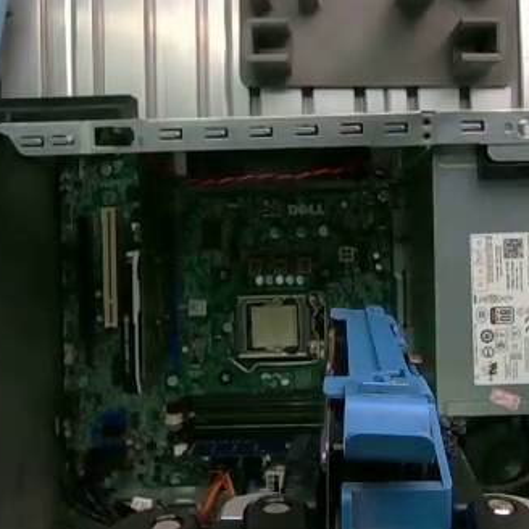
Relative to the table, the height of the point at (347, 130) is 17.2 cm.
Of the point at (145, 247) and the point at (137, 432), the point at (137, 432) is lower.
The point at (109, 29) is 0.0 cm above the table.
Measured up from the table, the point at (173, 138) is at 17.2 cm.
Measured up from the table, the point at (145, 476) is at 1.9 cm.
